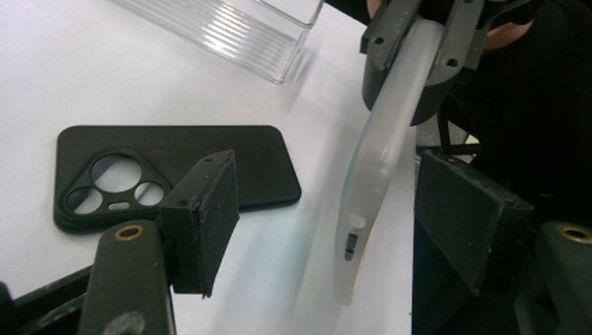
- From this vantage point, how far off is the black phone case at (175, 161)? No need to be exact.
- 22cm
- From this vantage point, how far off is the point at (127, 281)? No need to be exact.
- 5cm
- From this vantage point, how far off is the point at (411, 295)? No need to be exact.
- 25cm
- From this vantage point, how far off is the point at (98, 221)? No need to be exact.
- 18cm
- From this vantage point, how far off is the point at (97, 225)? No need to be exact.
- 18cm
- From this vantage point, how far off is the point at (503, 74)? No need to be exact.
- 26cm
